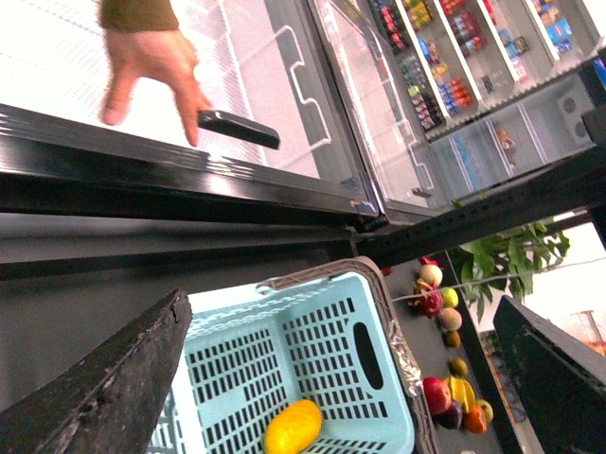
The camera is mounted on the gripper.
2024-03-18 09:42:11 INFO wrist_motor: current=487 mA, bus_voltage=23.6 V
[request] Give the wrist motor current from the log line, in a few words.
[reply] 487 mA
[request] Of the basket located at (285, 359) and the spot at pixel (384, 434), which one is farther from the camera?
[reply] basket located at (285, 359)
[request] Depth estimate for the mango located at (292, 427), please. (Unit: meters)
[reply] 0.571
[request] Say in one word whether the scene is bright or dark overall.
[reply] Bright
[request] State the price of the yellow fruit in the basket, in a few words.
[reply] Can't tell from the photo.
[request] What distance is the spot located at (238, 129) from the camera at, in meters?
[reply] 0.531
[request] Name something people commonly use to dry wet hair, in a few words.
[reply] A towel or a hair dryer
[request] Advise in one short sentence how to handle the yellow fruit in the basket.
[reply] Grip it gently around its middle so it doesn't bruise.
